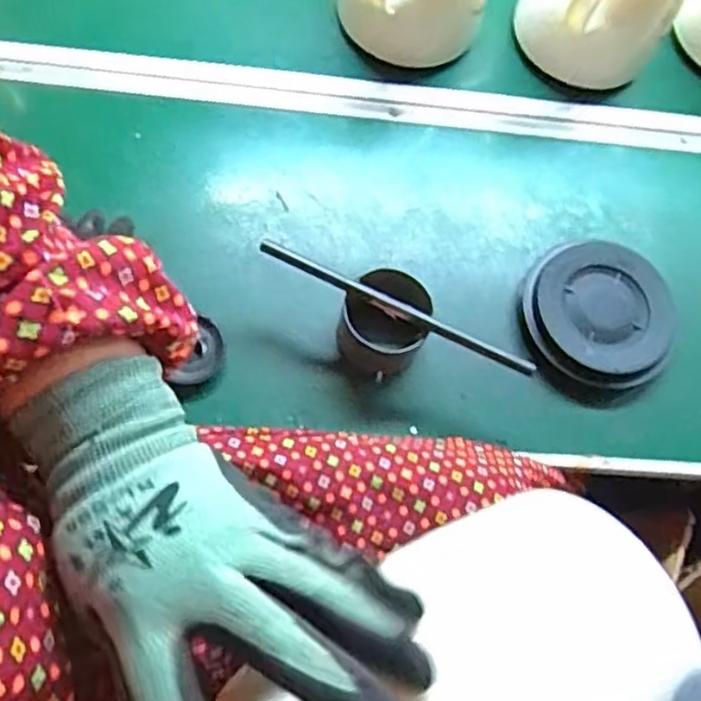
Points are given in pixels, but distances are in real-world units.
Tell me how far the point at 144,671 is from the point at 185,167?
0.497 metres

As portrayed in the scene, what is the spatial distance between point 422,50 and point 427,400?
1.165 feet

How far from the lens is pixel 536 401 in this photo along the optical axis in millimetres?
597

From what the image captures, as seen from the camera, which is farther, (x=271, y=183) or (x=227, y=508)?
(x=271, y=183)

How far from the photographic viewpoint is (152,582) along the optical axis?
0.248 metres

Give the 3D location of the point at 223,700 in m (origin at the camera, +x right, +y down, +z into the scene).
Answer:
(-0.054, 0.148, 0.291)

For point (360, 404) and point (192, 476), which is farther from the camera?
point (360, 404)

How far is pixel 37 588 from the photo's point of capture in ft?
0.878

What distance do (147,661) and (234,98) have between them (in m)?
0.576

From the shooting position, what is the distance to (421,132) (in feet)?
2.256

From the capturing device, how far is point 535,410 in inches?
23.40

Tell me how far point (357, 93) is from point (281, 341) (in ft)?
0.914

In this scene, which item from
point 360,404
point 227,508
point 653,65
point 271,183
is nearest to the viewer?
point 227,508

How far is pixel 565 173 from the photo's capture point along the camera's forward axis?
67.7cm

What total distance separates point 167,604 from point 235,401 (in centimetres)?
33.6

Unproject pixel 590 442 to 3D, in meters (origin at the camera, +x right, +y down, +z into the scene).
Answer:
(0.207, 0.079, 0.589)

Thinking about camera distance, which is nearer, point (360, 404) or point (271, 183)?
point (360, 404)

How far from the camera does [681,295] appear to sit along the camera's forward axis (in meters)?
0.652

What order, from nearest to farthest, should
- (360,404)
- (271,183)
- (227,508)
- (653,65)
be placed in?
(227,508), (360,404), (271,183), (653,65)

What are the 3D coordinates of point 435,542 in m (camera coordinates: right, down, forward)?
(0.043, 0.098, 0.348)

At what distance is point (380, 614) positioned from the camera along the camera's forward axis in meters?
0.262

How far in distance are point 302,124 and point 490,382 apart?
1.028 ft

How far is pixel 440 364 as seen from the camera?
59.5cm
